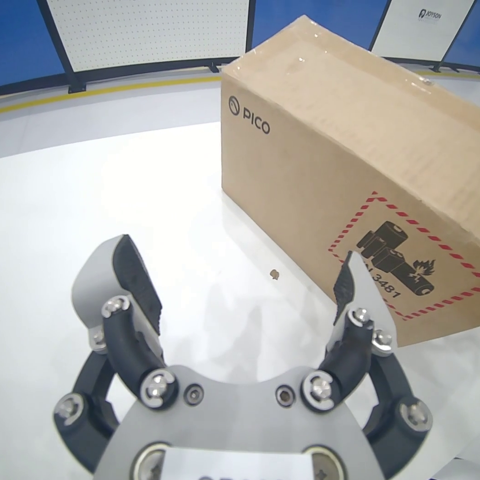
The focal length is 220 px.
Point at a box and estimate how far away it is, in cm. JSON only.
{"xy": [352, 182], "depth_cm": 16.6}
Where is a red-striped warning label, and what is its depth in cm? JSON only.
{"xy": [411, 269], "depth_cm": 16.3}
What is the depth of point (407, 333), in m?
0.199
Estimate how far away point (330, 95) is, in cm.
18.1
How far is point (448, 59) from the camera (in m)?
2.696
